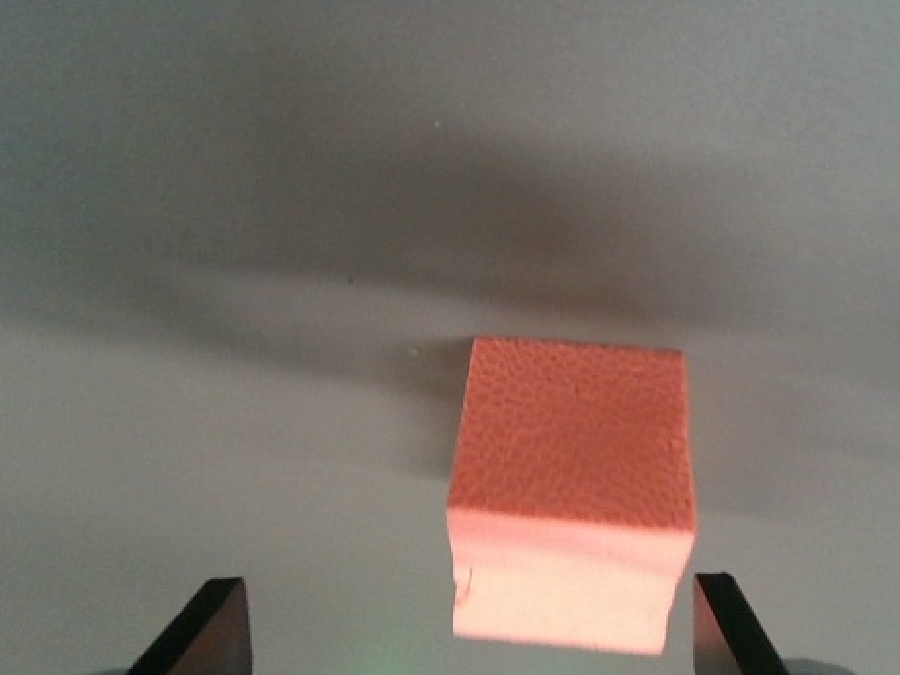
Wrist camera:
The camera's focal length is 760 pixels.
Estimate the orange block's real width, not how big it looks in the image. Roughly is fine.

about 2 inches

distance from camera to the orange block? Roughly is fine.

about 7 inches

Give an estimate of the overall length of the orange block. Roughly is fine.

about 3 inches

